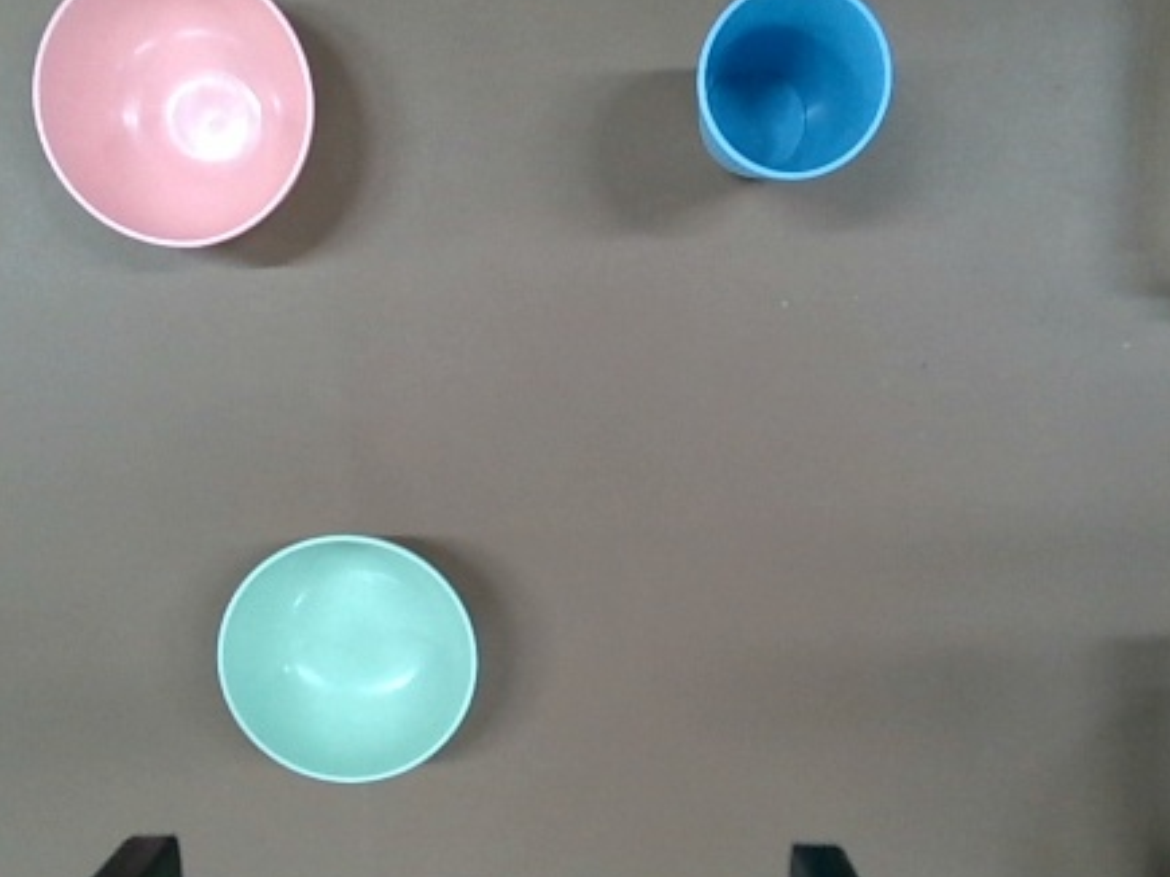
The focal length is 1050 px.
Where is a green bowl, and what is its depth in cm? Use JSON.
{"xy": [345, 644], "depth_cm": 59.1}
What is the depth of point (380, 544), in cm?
54.9
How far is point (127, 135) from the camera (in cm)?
53.3
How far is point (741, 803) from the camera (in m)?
0.61
